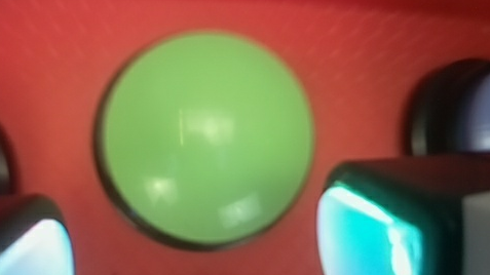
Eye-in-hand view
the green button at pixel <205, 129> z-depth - 0.112 m.
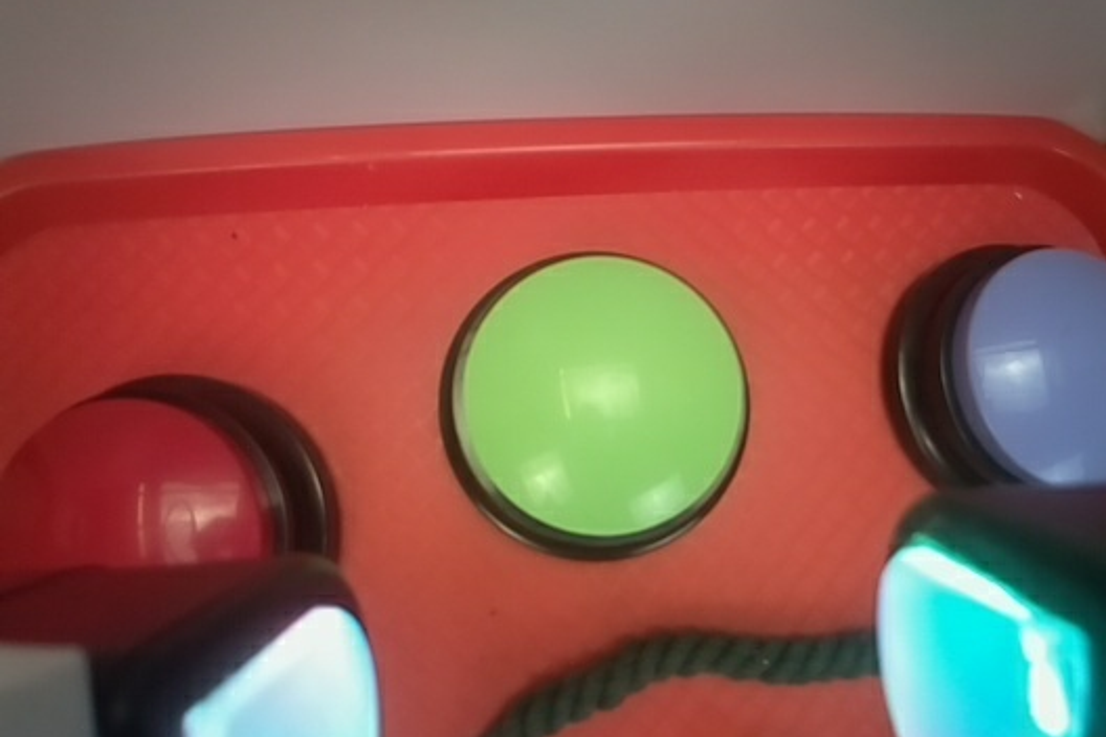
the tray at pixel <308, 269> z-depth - 0.201 m.
